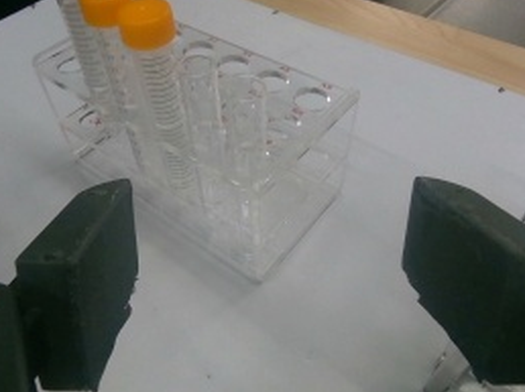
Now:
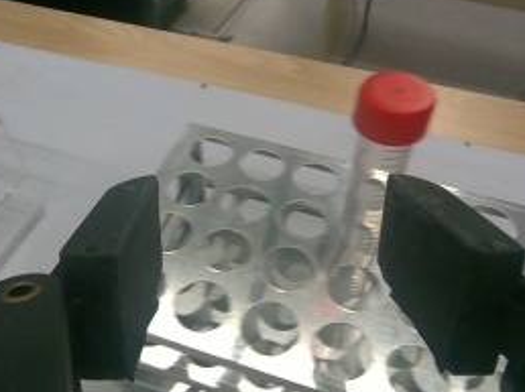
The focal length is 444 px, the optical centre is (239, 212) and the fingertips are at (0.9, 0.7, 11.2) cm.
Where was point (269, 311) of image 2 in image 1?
out of view
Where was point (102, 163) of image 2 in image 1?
[395, 155]
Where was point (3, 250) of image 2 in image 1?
[305, 226]
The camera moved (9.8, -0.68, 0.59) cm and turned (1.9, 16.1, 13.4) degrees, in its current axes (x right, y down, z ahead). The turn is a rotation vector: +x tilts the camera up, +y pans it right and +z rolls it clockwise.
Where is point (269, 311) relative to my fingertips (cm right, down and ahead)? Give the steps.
Same point in image 1: out of view, so can't triangulate
Depth ~ 14.5 cm
Right of the camera = (x - centre x) * depth / focal length = (269 - 239) * 14.5 / 444 = 1.0 cm
Down from the camera = (y - centre y) * depth / focal length = (311 - 212) * 14.5 / 444 = 3.2 cm
From the fingertips = (right, down, depth) - fingertips = (1.0, 3.2, 14.5) - (0.9, 0.7, 11.2) = (0.1, 2.5, 3.3) cm
Would the fingertips close on that exact spot? no
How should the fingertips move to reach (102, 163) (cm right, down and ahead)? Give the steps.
Same point in image 1: (395, 155)
Lens distortion: small
Corrected for the turn = (395, 155) rotated by (-1.9, -16.1, -13.4) degrees = (250, 154)
Disparity in x = 250 - 102 = 148 px
Pixels from centre = 250 - 239 = 11 px
Depth = (focal length * move right - pixels from centre * move ahead) / disparity = (444 * 9.8 - 11 * 0.59) / 148 = (4351.2 - 6.49) / 148 = 4344.71 / 148 = 29.4 cm
Right of the camera = (x - centre x) * depth / focal length = (102 - 239) * 29.4 / 444 = -9.1 cm
Down from the camera = (y - centre y) * depth / focal length = (163 - 212) * 29.4 / 444 = -3.2 cm
From the fingertips = (right, down, depth) - fingertips = (-9.1, -3.2, 29.4) - (0.9, 0.7, 11.2) = (-10.0, -3.9, 18.2) cm
Would the fingertips close on that exact spot? no
